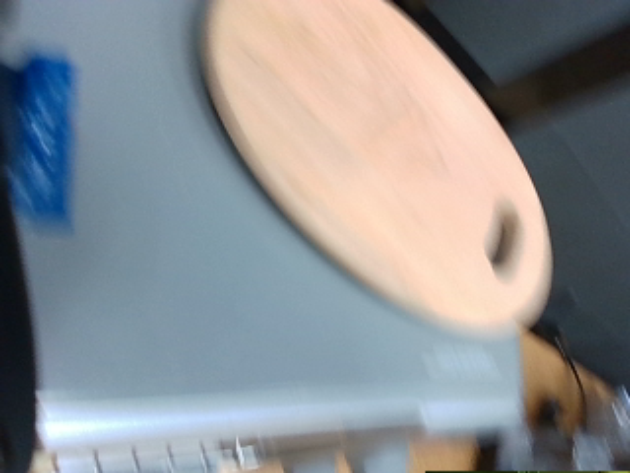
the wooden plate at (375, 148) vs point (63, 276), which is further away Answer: the wooden plate at (375, 148)
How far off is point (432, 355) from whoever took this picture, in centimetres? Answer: around 26.2 centimetres
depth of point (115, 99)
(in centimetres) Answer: around 19.4 centimetres
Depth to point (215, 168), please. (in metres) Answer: around 0.212 metres
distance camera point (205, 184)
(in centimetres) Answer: around 20.8 centimetres
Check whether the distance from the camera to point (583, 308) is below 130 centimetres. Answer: yes
